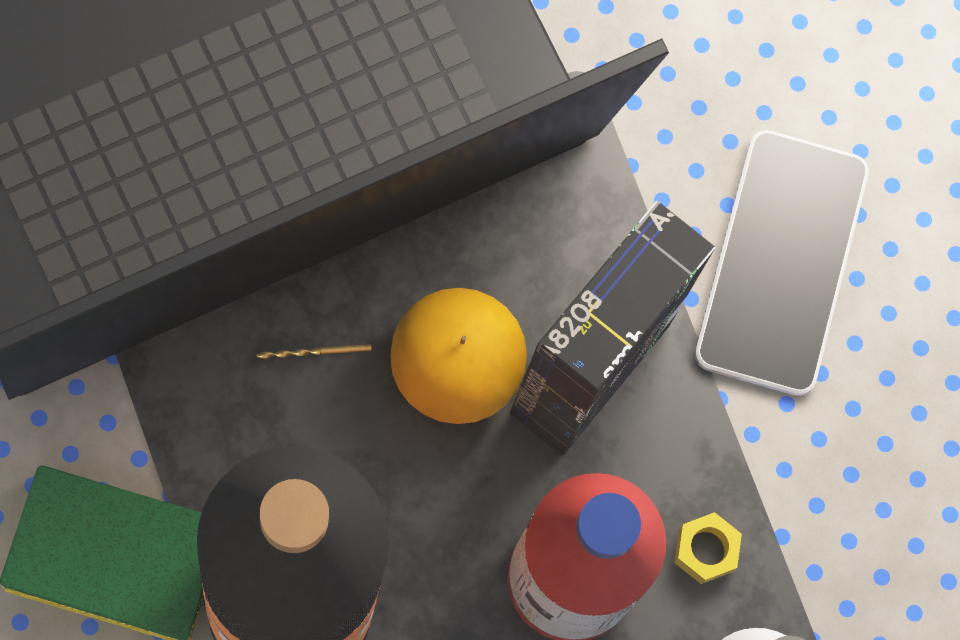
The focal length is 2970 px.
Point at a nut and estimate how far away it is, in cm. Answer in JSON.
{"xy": [722, 533], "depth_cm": 159.7}
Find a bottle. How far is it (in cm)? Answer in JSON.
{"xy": [586, 557], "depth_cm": 143.8}
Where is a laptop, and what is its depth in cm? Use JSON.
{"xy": [245, 140], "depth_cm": 163.0}
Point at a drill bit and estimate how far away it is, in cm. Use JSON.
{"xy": [318, 351], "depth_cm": 161.6}
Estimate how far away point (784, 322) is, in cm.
163.3
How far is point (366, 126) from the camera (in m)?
1.64
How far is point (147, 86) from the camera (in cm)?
163.4
